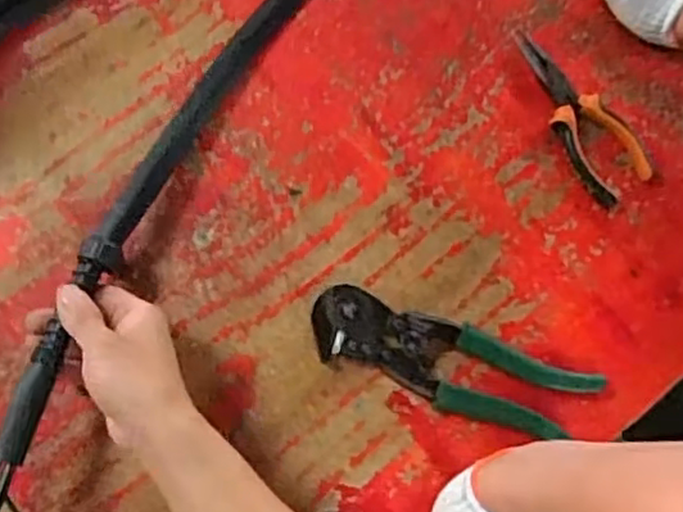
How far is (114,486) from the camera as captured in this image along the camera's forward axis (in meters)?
0.55

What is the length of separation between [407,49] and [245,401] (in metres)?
0.32

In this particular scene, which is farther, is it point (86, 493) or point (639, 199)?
point (639, 199)

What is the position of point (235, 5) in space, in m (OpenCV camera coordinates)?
(-0.090, -0.213, 0.628)

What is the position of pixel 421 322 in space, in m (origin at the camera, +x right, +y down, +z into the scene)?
(0.061, 0.051, 0.583)

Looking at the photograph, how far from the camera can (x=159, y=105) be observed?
0.61 meters

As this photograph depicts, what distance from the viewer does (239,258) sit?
0.59 m

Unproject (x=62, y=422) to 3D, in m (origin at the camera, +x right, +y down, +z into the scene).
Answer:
(-0.209, 0.124, 0.554)

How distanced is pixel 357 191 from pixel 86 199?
21.7cm

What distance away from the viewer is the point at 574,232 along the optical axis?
61.9 centimetres

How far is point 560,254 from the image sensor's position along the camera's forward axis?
61.6cm

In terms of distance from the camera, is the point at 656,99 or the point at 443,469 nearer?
the point at 443,469

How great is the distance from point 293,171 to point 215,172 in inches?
2.48

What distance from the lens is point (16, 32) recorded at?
596 mm

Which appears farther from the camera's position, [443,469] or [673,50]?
[673,50]

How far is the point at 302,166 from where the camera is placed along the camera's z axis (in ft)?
1.99

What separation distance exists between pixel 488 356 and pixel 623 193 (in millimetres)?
176

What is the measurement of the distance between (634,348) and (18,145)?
0.51 meters

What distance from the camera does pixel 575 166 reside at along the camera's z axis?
624 mm

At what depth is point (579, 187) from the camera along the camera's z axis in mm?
625

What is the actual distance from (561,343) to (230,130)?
1.025ft
